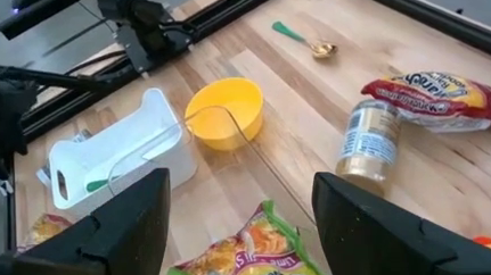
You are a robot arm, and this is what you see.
If a vertical line is drawn on the image halfway between the noodle packet at x=444, y=102 and the can at x=366, y=161, is the noodle packet at x=444, y=102 to its left or right?
A: right B: left
A
Would the horizontal pixel coordinate of the centre be larger than that of the noodle packet at x=444, y=102?
A: no B: yes
A
Does hugging the right side of the frame give less or more clearance from the can at x=366, y=161 than hugging the left side?
A: less B: more
A
When a scanner sweeps this picture from top to bottom, does it reach the can at x=366, y=161 earlier than the noodle packet at x=444, y=102?
A: no B: yes
A
